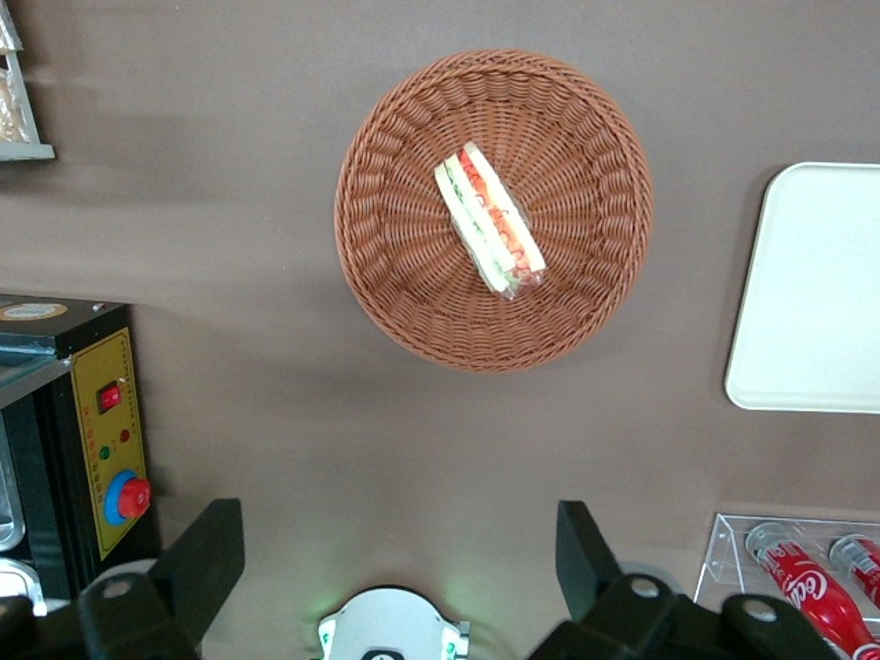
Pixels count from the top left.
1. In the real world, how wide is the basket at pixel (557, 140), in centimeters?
I'd put it at 28.8 centimeters.
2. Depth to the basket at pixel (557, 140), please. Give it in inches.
I'd say 19.9 inches.
